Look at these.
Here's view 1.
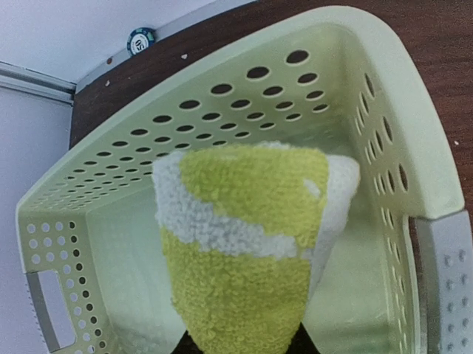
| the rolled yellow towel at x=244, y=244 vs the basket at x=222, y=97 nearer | rolled yellow towel |
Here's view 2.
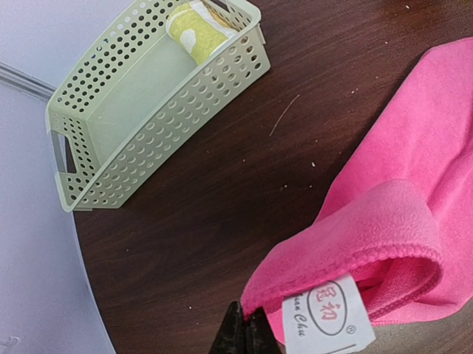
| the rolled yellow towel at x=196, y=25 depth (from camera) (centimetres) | 23.9 |
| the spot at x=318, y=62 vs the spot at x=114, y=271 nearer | spot at x=318, y=62 |
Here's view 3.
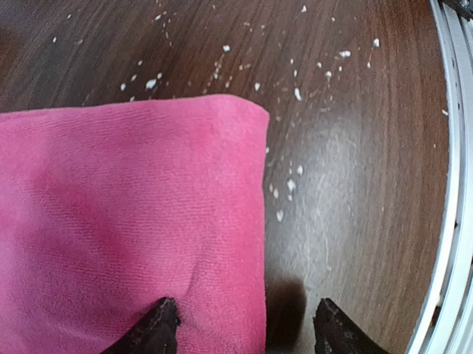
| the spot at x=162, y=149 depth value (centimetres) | 9.8 |
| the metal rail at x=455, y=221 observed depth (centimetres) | 12.0 |
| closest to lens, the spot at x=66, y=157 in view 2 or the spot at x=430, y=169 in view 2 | spot at x=430, y=169 in view 2 |
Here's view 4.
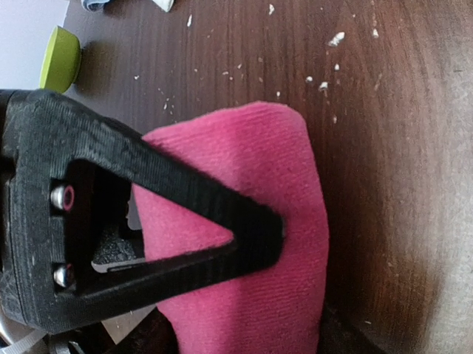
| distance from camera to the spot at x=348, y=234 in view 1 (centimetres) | 12.8 |
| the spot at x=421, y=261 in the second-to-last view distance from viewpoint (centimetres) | 11.5 |
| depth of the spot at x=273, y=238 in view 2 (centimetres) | 23.6 |
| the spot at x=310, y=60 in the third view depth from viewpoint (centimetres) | 12.4 |
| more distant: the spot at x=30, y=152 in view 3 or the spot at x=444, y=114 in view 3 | spot at x=444, y=114 in view 3 |
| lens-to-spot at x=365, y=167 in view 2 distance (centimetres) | 20.7 |
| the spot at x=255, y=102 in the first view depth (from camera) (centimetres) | 10.4 |
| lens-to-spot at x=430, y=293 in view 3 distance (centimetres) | 11.3 |
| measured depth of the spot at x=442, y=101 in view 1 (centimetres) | 10.7 |
